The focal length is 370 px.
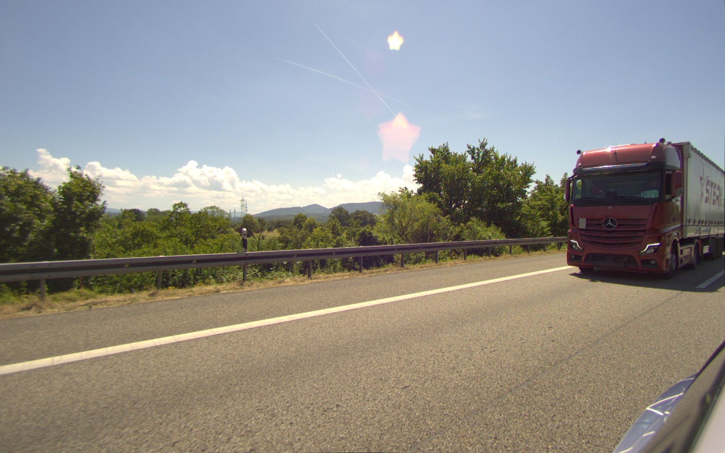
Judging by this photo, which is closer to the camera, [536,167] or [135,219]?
[135,219]

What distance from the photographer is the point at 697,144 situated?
1192 centimetres

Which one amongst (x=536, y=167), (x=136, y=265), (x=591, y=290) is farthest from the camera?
(x=536, y=167)

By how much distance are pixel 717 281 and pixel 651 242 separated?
1830mm

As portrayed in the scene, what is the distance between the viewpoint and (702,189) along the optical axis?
42.4ft

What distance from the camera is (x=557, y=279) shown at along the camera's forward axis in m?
9.94

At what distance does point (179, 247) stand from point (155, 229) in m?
1.59

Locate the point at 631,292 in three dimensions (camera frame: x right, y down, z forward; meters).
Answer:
(6.05, 1.50, 8.26)

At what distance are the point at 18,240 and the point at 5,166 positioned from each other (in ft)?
6.71

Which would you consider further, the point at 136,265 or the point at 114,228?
the point at 114,228

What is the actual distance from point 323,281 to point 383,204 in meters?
11.1

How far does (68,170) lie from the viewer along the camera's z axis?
35.7 feet

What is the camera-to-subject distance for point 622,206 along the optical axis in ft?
35.1

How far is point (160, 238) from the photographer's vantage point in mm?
13558

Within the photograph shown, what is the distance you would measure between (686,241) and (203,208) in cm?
1709

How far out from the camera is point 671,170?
1058cm

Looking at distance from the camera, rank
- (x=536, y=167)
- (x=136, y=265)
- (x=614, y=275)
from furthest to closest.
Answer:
(x=536, y=167) > (x=614, y=275) > (x=136, y=265)

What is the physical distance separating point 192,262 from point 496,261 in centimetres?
1107

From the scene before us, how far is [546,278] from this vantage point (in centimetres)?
1031

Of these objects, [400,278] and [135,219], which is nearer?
[400,278]

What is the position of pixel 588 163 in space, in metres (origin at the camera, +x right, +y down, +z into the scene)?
(7.16, -1.75, 11.64)

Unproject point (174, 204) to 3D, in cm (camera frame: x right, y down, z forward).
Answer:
(-648, -59, 1322)

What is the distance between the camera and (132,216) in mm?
13605
